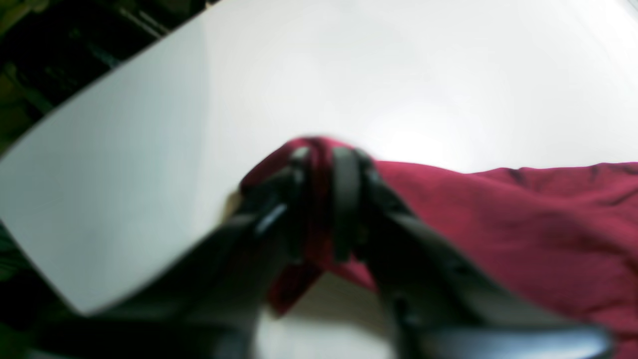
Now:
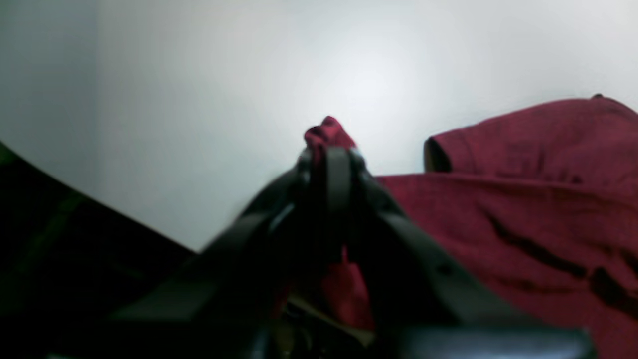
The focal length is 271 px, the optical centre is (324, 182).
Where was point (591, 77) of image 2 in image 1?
out of view
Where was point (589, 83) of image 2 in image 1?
out of view
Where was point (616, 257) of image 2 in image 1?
out of view
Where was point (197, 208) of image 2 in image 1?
out of view
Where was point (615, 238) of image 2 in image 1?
out of view
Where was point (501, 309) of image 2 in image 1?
on the gripper
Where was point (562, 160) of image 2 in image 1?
out of view
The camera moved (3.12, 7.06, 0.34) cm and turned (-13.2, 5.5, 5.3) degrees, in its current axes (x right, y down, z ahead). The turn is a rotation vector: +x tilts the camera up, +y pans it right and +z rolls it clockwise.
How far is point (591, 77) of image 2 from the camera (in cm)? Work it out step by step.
In image 1: out of view, so can't triangulate
Estimated depth ≈ 24.1 cm
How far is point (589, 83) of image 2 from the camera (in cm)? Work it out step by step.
In image 1: out of view, so can't triangulate
Estimated depth ≈ 23.9 cm
